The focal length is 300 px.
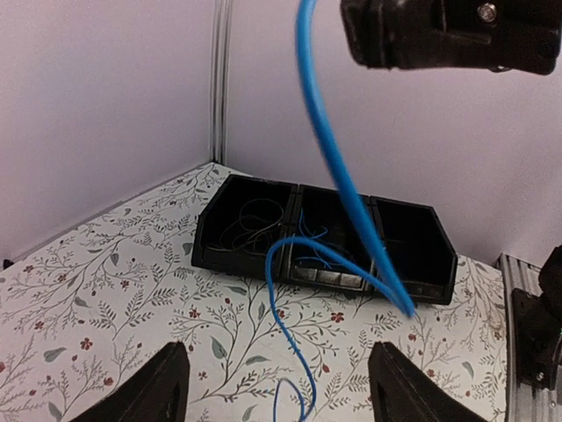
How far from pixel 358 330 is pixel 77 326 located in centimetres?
35.4

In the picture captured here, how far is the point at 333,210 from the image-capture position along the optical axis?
49.7 cm

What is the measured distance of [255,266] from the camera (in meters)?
0.38

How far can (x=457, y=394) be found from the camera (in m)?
0.26

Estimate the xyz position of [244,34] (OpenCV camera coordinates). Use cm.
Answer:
(-7.8, -39.6, 61.1)

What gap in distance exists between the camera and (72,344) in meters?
0.27

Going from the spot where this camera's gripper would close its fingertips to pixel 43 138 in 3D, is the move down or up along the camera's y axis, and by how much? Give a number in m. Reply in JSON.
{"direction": "up", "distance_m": 0.164}

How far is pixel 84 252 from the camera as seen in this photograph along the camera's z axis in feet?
1.33

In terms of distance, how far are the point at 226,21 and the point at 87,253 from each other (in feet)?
1.89

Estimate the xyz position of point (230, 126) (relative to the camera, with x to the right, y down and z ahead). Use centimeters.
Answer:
(-12.2, -20.6, 74.2)

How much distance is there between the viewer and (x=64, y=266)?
374 millimetres

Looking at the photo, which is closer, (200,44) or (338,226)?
(338,226)

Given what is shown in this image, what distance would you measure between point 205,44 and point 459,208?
66.1cm

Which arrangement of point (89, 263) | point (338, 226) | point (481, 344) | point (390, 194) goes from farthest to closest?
1. point (390, 194)
2. point (338, 226)
3. point (89, 263)
4. point (481, 344)

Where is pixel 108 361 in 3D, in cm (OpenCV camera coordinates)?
(-18.9, 17.2, 26.6)

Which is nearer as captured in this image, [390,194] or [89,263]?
[89,263]

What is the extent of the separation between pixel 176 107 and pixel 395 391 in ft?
2.19

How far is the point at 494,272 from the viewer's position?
453 millimetres

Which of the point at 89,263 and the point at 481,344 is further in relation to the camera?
the point at 89,263

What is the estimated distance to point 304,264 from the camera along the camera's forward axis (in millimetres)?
385

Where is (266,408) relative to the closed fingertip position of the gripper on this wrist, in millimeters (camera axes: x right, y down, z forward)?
(-12, 148, 158)

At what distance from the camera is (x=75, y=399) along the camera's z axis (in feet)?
0.71

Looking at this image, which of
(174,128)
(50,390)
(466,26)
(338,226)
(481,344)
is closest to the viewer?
(466,26)

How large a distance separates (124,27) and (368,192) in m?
0.59

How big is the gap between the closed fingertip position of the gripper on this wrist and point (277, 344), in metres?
0.25

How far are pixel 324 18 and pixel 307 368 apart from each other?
0.59 meters

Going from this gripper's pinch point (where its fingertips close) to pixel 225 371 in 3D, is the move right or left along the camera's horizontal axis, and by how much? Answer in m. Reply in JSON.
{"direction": "left", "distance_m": 0.057}
